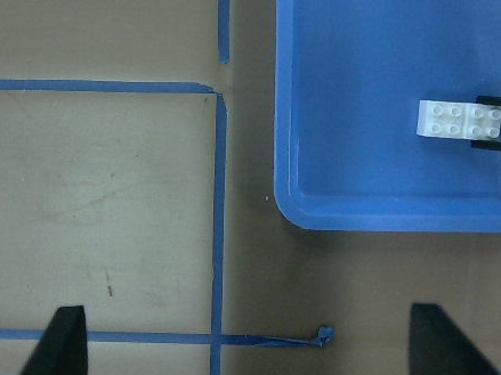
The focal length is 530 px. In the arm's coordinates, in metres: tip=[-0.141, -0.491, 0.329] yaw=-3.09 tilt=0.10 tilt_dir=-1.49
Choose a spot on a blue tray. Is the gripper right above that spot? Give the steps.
Blue tray: at (401, 15)
Where the gripper would land: (227, 176)
Gap right in the image: about 0.164 m
Gap up in the image: about 0.147 m
Image right, in the arm's axes = (cos(yaw), sin(yaw)) = (cos(-3.09), sin(-3.09)) = (-0.999, -0.052)
Image up, in the arm's axes = (-sin(yaw), cos(yaw)) = (0.052, -0.999)
Move = gap right * image right + gap up * image up = 0.164 * (-0.999, -0.052) + 0.147 * (0.052, -0.999) = (-0.156, -0.155) m
Goal = tip + move = (-0.141, -0.491) + (-0.156, -0.155) = (-0.297, -0.646) m
Length of the move = sqrt((-0.156)^2 + (-0.155)^2) = 0.220 m
Lined up (within 0.02 m)? 0.220 >= 0.02, so no
